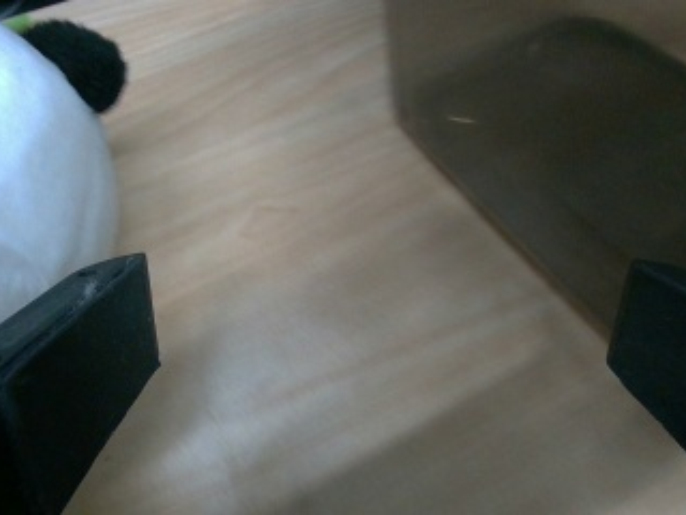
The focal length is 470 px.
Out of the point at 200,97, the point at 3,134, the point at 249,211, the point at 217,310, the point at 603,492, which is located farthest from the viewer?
the point at 200,97

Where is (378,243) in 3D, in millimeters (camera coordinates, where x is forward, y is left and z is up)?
(161, -12, 5)

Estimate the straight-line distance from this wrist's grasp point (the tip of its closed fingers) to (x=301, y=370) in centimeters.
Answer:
4.2

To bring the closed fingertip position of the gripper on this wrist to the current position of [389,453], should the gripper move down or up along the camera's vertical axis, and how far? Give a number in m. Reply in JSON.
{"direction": "down", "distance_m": 0.046}

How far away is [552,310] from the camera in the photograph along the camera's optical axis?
146 mm

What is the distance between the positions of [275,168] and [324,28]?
92 mm

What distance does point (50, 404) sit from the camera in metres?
0.061

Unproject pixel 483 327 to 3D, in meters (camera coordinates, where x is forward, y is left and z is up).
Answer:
(0.144, -0.043, -0.021)

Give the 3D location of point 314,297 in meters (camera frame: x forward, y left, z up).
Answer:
(0.152, 0.009, -0.013)

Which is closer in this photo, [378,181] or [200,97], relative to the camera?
[378,181]

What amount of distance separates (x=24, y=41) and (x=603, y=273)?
174 millimetres

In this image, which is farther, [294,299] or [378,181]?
[378,181]

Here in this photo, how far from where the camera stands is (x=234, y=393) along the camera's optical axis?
0.136 m

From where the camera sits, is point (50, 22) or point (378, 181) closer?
point (50, 22)

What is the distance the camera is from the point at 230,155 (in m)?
0.186

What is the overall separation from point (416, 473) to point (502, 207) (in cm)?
9.3

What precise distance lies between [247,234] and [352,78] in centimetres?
9.2

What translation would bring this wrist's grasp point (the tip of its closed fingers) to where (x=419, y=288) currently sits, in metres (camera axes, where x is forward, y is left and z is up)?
(0.038, -0.016, -0.003)

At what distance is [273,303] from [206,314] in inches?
0.85

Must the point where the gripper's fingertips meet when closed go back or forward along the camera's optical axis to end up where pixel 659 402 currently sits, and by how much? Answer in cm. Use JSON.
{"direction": "back", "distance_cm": 3.5}

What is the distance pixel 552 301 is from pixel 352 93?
11.9 cm

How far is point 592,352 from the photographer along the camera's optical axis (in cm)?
13.8

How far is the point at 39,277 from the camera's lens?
0.089 meters

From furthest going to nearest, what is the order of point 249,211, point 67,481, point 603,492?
1. point 249,211
2. point 603,492
3. point 67,481

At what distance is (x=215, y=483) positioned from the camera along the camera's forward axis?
0.124 m

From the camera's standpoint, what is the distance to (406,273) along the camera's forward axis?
0.507 feet

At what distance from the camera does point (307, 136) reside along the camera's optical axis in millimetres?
190
